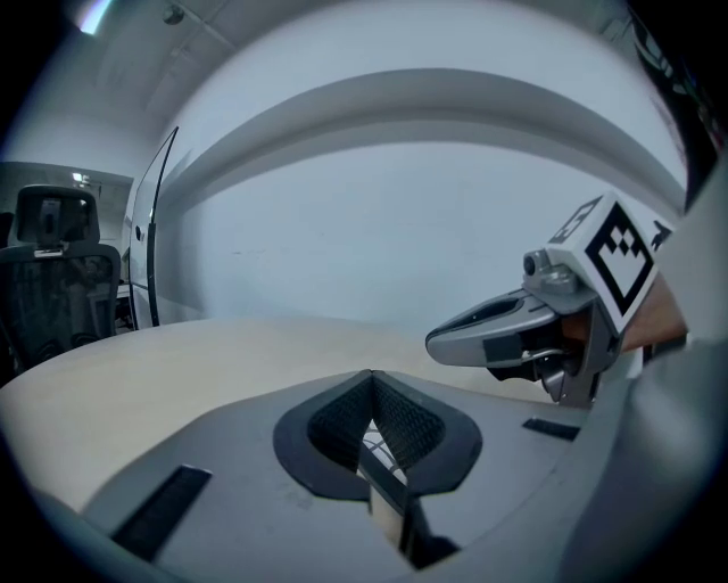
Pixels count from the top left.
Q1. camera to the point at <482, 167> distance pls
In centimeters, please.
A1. 36.6

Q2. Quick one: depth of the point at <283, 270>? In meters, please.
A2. 0.576

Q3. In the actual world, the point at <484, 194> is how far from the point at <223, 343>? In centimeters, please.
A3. 75.4

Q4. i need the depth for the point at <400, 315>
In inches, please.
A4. 19.2

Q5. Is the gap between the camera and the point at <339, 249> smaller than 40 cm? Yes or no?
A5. No.

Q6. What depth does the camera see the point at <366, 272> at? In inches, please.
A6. 19.6

